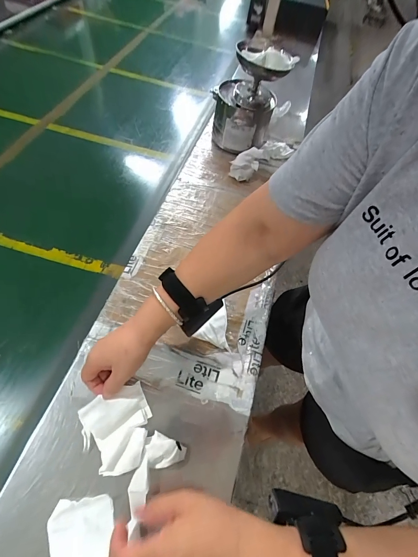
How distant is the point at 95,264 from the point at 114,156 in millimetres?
350

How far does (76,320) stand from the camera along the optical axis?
502mm

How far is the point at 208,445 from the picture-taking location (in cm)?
40.3

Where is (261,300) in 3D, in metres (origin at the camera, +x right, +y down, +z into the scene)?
(0.094, 0.040, 0.527)

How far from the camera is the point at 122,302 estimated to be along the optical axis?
48.7cm

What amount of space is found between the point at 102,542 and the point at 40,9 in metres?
1.905

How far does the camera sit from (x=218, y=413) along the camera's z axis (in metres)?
0.419

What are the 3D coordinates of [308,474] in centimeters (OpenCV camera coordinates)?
(35.4, 69.9, 104.1)

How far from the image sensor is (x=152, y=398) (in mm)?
415

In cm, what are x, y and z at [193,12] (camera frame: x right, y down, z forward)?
(-9.6, -159.8, 174.8)

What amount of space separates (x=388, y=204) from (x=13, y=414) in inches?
20.05

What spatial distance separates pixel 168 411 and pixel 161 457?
0.196 feet

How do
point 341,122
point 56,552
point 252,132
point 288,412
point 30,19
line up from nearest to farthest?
point 341,122, point 56,552, point 252,132, point 288,412, point 30,19

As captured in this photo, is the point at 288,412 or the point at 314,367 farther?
the point at 288,412

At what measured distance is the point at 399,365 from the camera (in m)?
0.225

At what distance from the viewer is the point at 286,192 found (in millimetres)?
284

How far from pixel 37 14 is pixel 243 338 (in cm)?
173.4

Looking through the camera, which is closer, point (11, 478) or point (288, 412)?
point (11, 478)

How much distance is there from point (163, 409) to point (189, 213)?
0.383m

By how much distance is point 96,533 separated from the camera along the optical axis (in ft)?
1.077

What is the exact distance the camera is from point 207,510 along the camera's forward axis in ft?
0.876

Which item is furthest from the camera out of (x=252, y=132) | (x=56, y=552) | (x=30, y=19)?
(x=30, y=19)

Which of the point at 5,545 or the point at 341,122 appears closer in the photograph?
the point at 341,122
